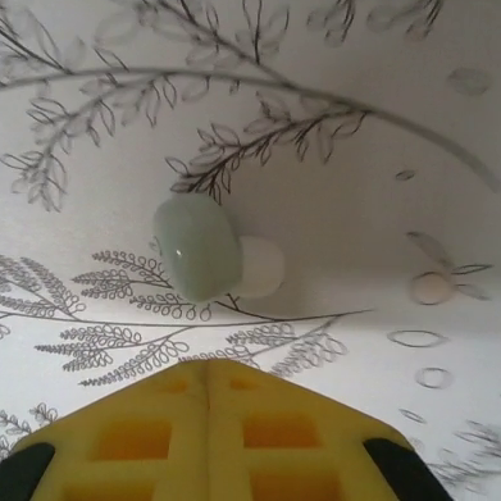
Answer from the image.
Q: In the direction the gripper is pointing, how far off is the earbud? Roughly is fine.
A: Approximately 9 millimeters.
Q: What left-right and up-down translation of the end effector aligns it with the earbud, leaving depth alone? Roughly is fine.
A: Right 1 millimeter, up 20 millimeters.
